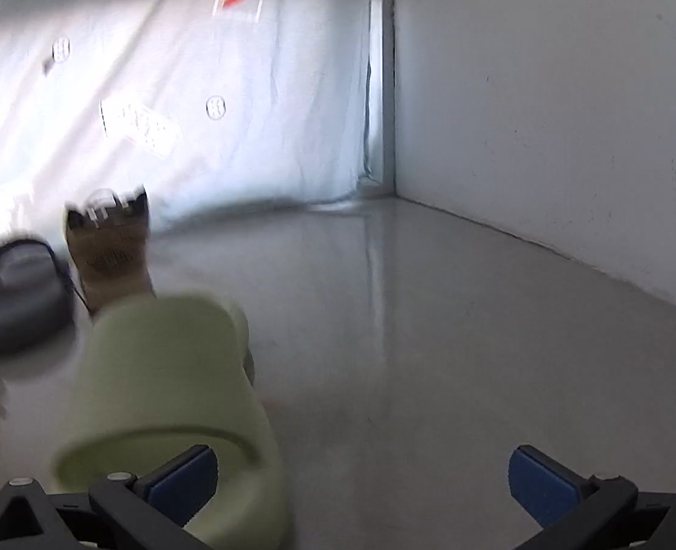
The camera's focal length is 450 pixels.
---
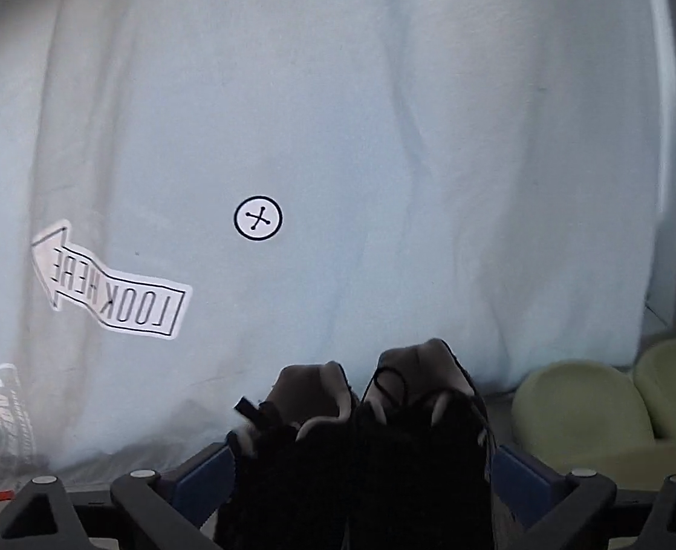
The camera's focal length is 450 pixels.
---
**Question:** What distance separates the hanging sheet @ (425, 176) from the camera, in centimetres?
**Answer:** 27.9 centimeters

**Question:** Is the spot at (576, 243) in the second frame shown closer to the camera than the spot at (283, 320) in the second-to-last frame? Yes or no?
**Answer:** yes

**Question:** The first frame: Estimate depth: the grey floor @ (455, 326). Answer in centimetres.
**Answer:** 34.7 centimeters

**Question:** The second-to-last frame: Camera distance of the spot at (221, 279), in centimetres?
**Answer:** 46.7 centimeters

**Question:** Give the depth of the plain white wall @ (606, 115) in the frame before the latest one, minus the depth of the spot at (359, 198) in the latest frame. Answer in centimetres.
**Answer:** 12.7 centimeters

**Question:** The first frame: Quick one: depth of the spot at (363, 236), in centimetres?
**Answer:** 59.5 centimeters

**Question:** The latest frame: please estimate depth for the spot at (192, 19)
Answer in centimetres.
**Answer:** 22.6 centimeters

